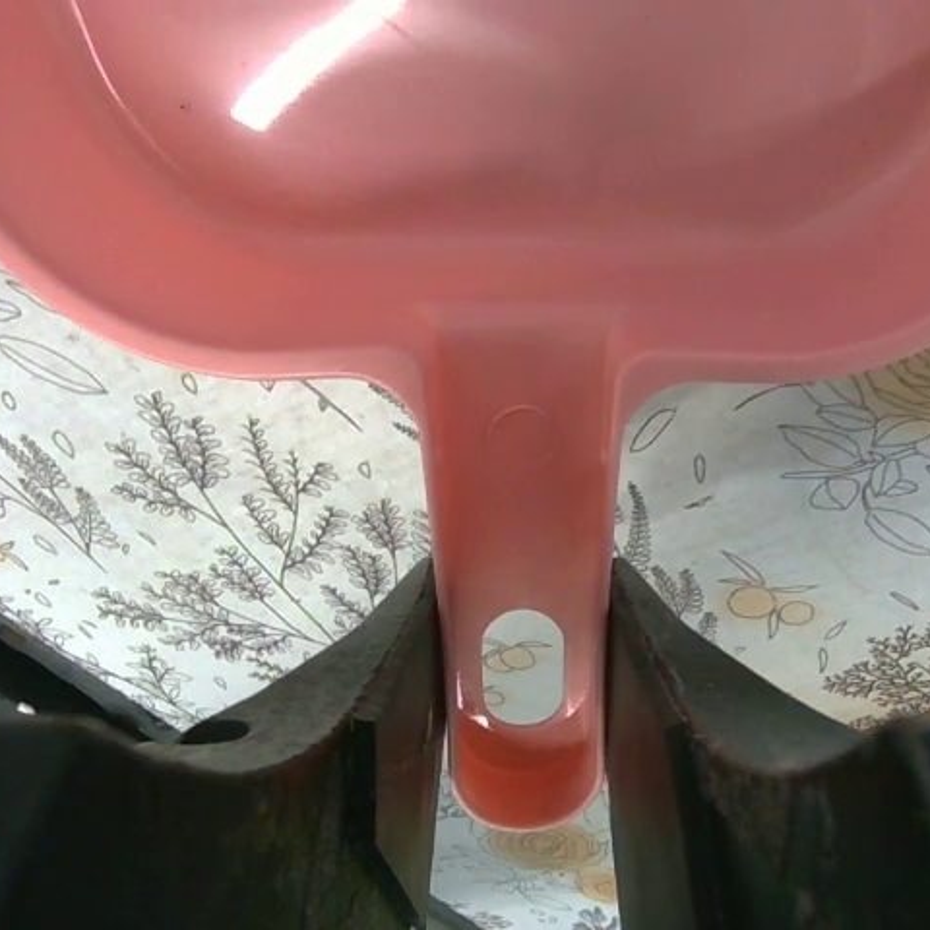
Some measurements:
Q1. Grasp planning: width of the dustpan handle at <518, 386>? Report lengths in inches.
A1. Probably around 1.0 in.

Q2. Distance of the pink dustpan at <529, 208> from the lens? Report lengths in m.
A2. Somewhere near 0.125 m.

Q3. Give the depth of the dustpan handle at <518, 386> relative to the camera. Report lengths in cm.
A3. It's roughly 10.9 cm from the lens.

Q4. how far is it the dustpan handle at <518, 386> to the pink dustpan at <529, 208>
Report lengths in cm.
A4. Approximately 3.3 cm.

